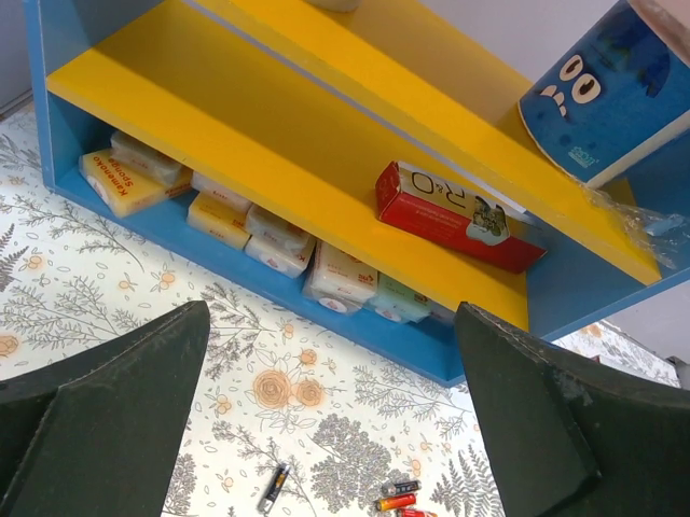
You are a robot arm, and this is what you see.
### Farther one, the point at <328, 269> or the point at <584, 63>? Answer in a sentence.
The point at <328, 269> sits farther back.

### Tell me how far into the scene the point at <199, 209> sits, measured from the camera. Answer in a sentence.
It's 45.4 cm away.

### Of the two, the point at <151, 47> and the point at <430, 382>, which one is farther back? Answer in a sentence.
I'd go with the point at <430, 382>.

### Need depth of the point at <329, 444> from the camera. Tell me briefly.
Depth: 42.5 cm.

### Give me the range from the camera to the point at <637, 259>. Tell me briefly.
About 32.5 cm from the camera.

